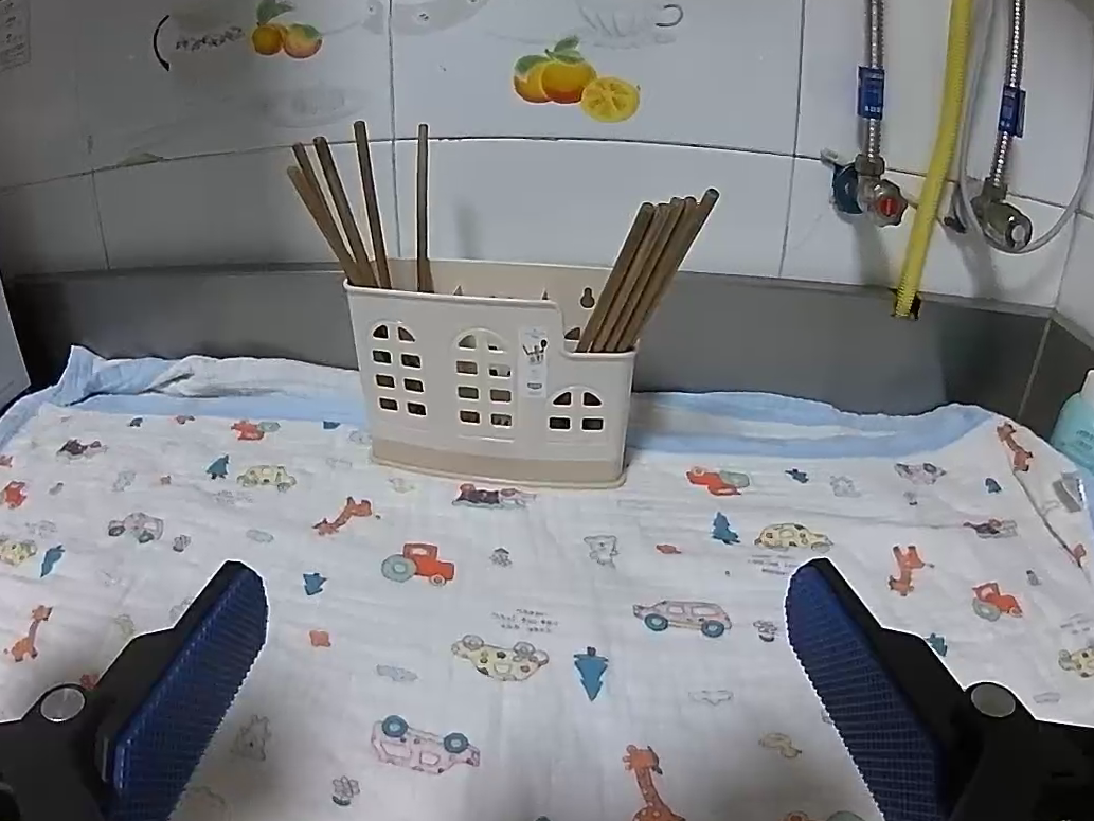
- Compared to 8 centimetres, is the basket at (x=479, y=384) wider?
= yes
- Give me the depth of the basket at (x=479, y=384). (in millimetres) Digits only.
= 434
